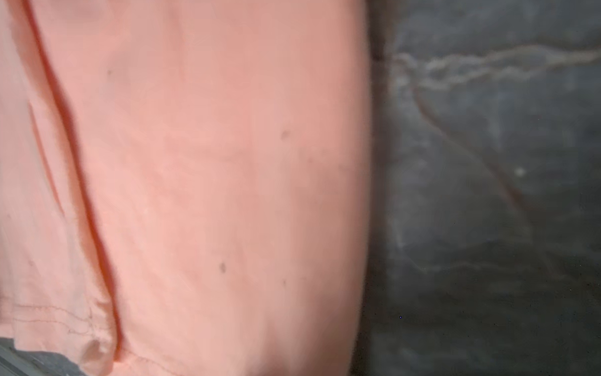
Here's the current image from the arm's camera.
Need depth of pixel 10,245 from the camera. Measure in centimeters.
15.7 cm.
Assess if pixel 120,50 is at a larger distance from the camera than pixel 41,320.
No.
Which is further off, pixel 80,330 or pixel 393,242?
Pixel 80,330.
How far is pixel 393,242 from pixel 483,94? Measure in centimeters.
3.1 cm.
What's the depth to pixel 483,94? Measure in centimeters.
6.1 cm.
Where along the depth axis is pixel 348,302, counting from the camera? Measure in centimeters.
7.4 cm.
